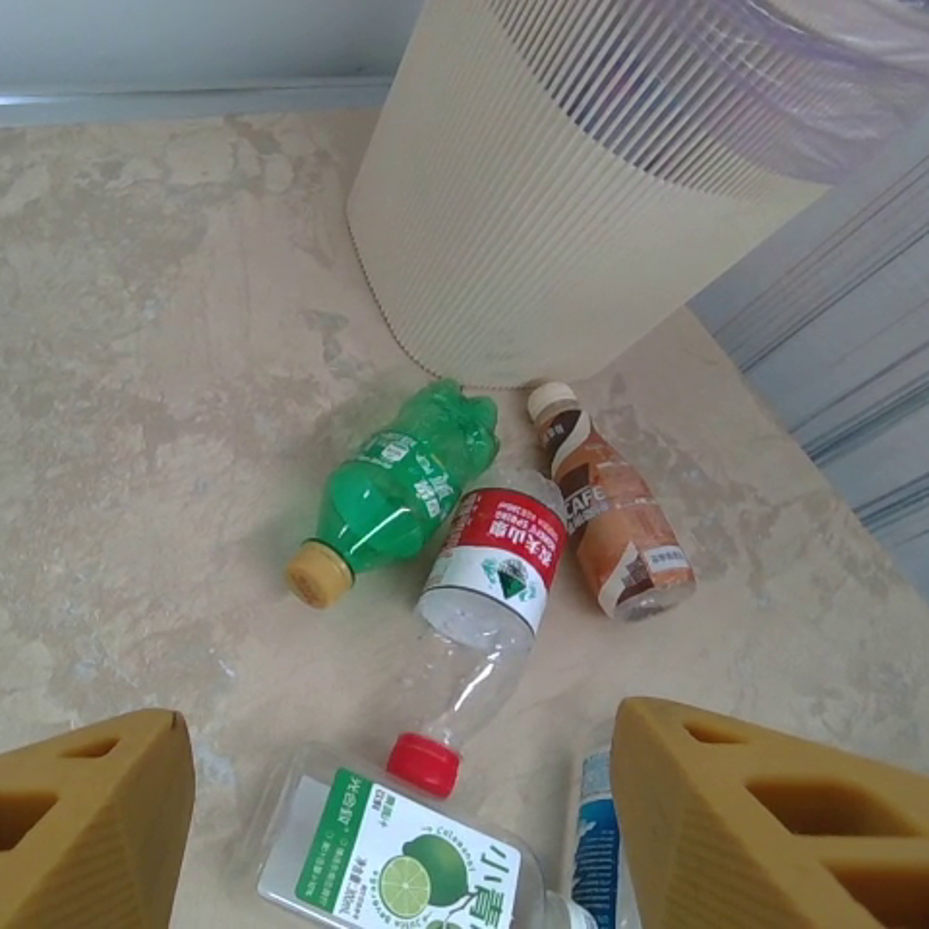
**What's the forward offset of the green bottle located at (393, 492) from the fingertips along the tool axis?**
26.5 centimeters

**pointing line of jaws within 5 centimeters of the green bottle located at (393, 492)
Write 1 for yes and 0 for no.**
0

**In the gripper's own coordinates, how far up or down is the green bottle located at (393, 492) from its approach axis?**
11.0 centimeters down

